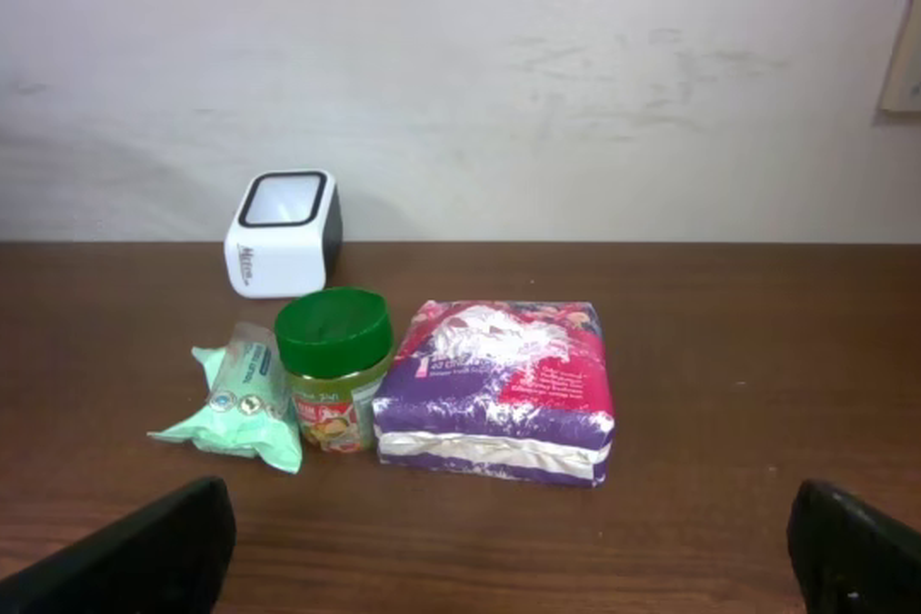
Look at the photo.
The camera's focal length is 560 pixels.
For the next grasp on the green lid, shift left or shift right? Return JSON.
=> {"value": "left"}
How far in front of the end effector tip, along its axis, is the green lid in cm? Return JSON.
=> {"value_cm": 20.4}
